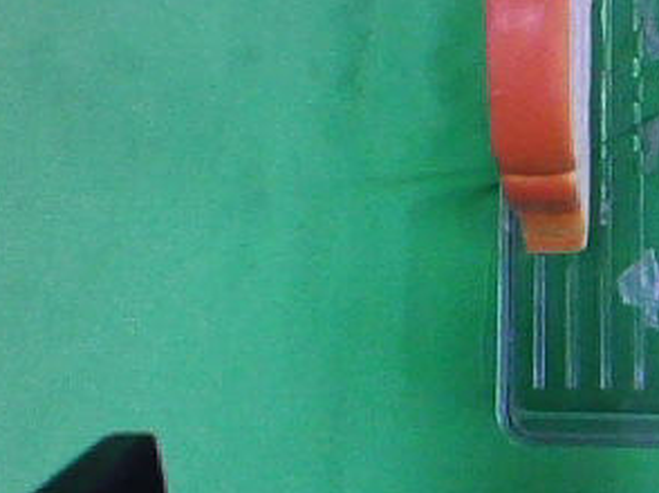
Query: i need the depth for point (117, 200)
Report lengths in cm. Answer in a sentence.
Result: From where the picture was taken, point (117, 200) is about 36.6 centimetres away.
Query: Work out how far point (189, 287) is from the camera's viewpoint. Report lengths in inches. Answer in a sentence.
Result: Point (189, 287) has a depth from the camera of 14.2 inches.
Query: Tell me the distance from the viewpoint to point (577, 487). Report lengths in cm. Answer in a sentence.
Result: Along the camera's viewing axis, point (577, 487) is 34.9 centimetres out.
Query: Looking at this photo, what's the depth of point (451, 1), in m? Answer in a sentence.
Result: Relative to the camera, point (451, 1) sits at a depth of 0.370 metres.
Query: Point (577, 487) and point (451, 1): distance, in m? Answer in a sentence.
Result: Measured point to point, point (577, 487) and point (451, 1) are 0.166 metres apart.
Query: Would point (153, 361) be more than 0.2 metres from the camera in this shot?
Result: Yes
